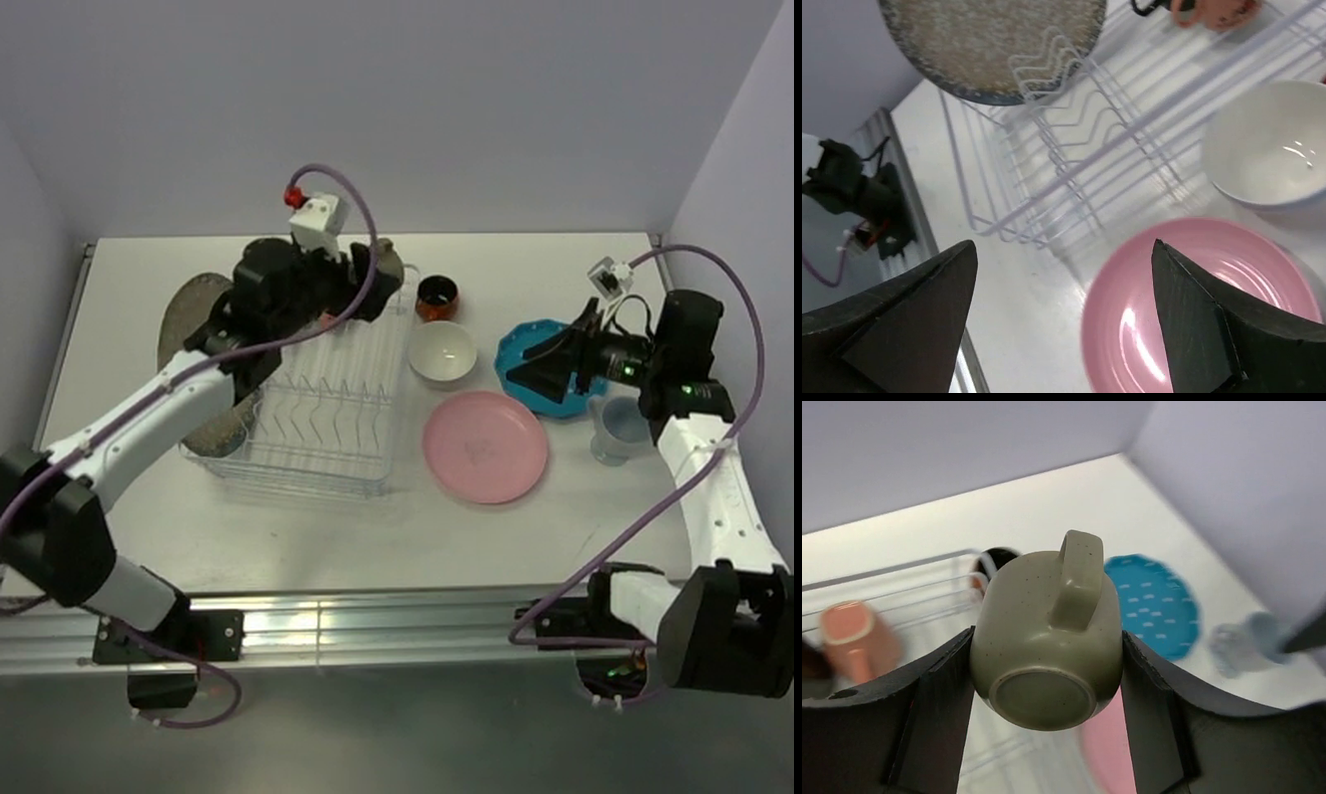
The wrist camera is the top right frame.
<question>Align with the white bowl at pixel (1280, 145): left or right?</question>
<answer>Hmm, right.</answer>
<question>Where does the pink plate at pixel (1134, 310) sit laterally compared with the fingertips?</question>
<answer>From here, 60 mm right.</answer>
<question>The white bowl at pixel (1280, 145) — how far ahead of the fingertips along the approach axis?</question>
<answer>Estimated 191 mm.</answer>
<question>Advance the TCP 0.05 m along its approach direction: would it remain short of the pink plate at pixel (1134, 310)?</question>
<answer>Yep.</answer>
